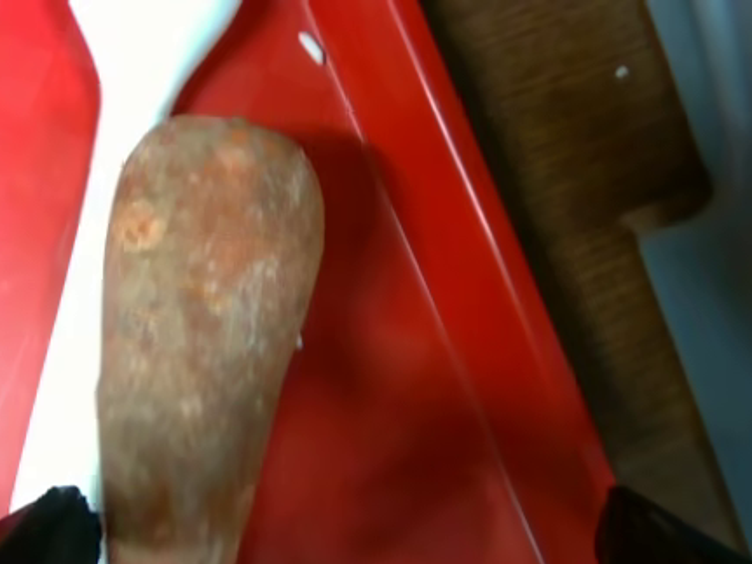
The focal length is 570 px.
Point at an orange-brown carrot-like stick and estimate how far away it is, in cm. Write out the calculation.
Pixel: (199, 350)
Opposite edges: (100, 367), (283, 381)
Size in the image = √((283 - 100)² + (381 - 367)²) = 184 px
Actual size ≈ 2.8 cm
Distance from the camera = focal length · actual size / size in the image = 570 · 2.8 / 184 = 8.7 cm
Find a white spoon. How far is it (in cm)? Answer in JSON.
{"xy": [147, 53], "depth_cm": 10.2}
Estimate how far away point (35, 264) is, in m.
0.108
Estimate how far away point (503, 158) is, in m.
0.114
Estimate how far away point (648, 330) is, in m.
0.118
